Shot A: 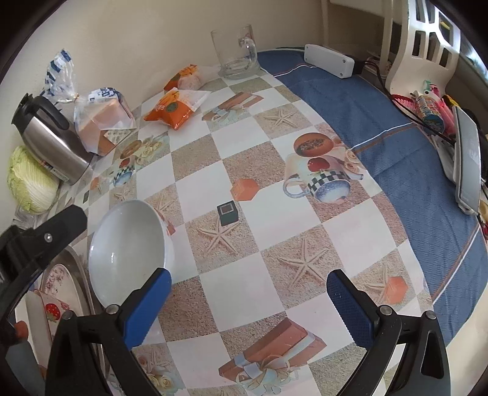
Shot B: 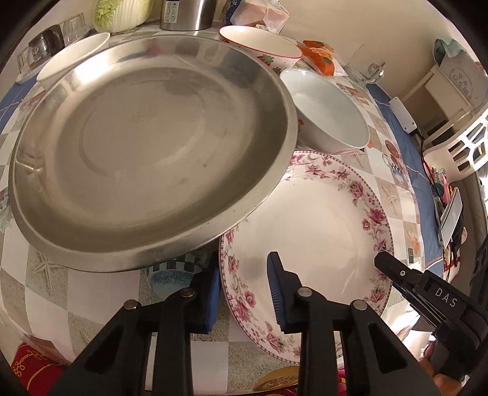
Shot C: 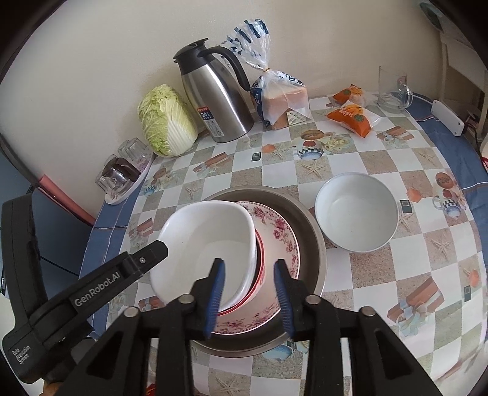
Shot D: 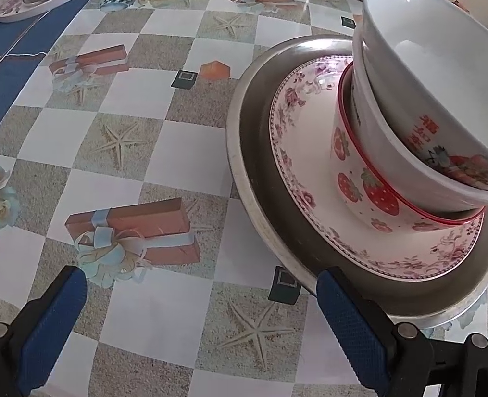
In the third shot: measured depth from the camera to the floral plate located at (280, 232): 0.236 m.
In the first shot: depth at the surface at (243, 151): 0.226 m.
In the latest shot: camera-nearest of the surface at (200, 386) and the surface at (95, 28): The surface at (200, 386).
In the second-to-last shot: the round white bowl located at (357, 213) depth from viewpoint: 0.236 m.
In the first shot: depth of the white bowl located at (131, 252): 0.180 m.
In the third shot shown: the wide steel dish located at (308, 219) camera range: 0.215 m.
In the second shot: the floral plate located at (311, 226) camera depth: 0.158 m.
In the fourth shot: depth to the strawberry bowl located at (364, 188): 0.140 m.
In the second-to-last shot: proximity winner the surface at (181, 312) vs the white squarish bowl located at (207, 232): The surface at (181, 312).
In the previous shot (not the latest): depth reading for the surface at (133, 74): 0.382 m.
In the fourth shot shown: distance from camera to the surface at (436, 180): 0.095 m.
